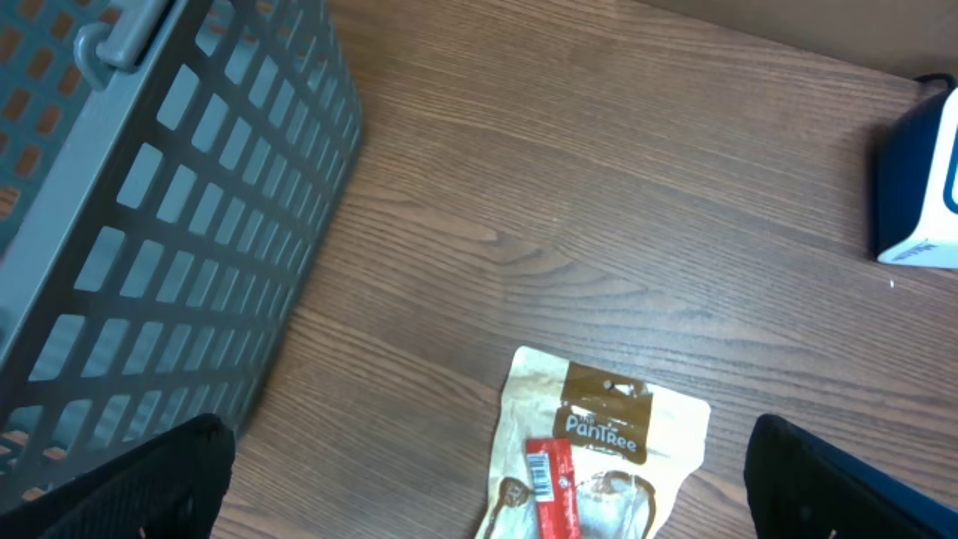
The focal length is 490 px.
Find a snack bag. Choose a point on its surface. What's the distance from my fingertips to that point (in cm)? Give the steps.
Where the fingertips would meet: at (476, 443), depth ≈ 9.5 cm
Snack bag: at (600, 433), depth ≈ 36.4 cm
Ahead = object depth - fingertip depth = 36.4 - 9.5 = 26.9 cm
Right of the fingertips ≈ 9.1 cm
Down from the fingertips ≈ 8.8 cm
Straight-line distance = sqrt(ahead^2 + right^2 + down^2) = sqrt(26.9^2 + 9.1^2 + 8.8^2) = 29.7 cm
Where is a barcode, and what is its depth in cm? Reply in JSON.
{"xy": [536, 458], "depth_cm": 36.1}
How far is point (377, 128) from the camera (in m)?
0.447
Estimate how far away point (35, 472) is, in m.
0.185
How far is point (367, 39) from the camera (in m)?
0.465
